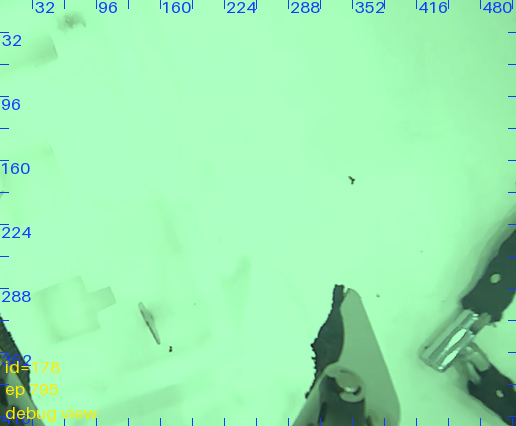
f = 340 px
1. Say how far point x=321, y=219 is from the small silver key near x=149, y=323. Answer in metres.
Approx. 0.149 m
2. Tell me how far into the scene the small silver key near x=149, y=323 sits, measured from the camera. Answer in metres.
Approx. 0.197 m
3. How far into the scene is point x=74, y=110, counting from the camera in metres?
Approx. 0.202 m
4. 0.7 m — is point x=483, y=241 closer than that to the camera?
Yes
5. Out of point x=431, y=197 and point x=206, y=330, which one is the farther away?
Point x=431, y=197
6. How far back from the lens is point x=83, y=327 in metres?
Approx. 0.190 m
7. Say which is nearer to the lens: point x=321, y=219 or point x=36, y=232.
Point x=36, y=232
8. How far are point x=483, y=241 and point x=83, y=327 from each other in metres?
Approx. 0.301 m
